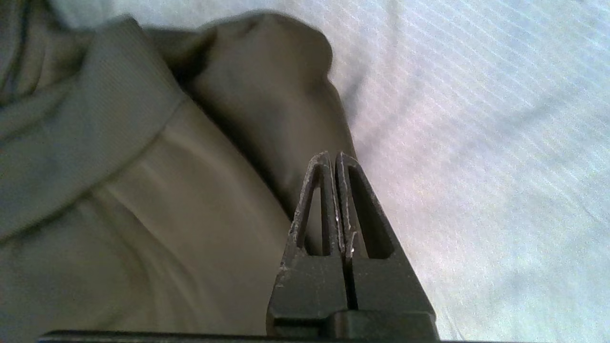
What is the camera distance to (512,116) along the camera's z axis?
22.0 cm

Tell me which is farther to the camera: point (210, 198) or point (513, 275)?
point (513, 275)

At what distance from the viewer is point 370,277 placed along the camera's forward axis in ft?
0.253

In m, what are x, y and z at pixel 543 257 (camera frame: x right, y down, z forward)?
(0.188, 0.067, 0.240)

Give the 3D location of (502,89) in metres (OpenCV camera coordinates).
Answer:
(0.140, -0.059, 0.217)

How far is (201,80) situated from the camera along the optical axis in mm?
173

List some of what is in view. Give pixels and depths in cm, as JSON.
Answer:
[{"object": "folded cloth", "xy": [143, 190], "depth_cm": 17.3}]

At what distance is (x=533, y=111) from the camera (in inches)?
8.63

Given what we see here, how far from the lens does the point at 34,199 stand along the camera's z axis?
17.3 cm

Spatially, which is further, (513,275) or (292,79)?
(513,275)

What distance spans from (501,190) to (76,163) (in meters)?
0.283

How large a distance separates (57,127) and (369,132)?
19.4cm

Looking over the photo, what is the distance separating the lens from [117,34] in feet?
0.516

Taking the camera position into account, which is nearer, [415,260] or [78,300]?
[78,300]

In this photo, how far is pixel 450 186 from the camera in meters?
0.229

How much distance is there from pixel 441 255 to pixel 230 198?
17.0 centimetres

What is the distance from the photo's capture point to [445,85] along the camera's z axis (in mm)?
217

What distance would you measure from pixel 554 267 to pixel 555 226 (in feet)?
0.116
